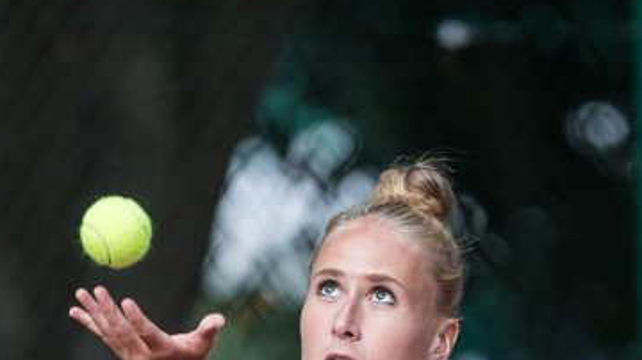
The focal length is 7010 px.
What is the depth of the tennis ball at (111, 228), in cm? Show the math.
Edges: (115, 195), (115, 271)
Physical size: about 8.6 cm
Size in pixels = 271 - 195 = 76 px
Depth = focal length * physical size / size in pixels = 7010 * 8.6 / 76 = 793.2 cm
